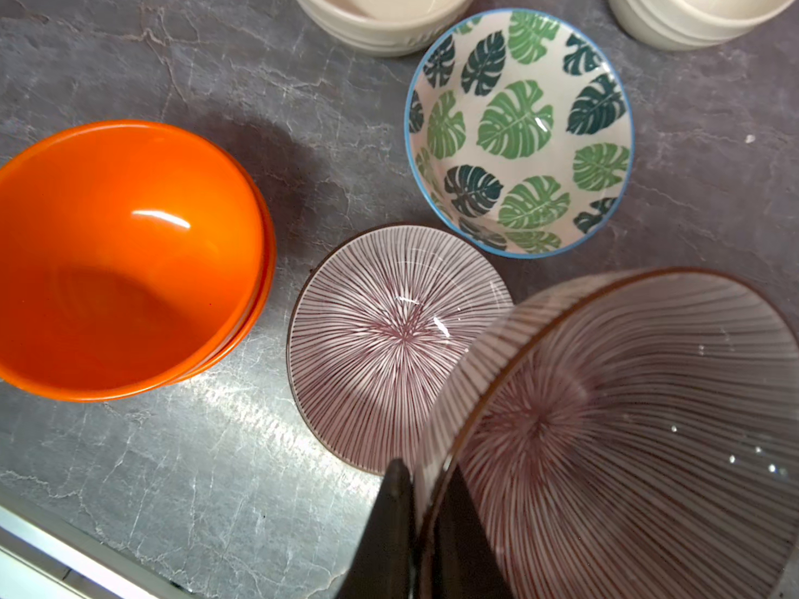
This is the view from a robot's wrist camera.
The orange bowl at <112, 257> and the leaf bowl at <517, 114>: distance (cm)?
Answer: Around 23.9 cm
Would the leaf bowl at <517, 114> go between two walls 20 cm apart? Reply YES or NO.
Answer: YES
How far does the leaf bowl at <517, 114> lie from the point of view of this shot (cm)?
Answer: Around 23.5 cm
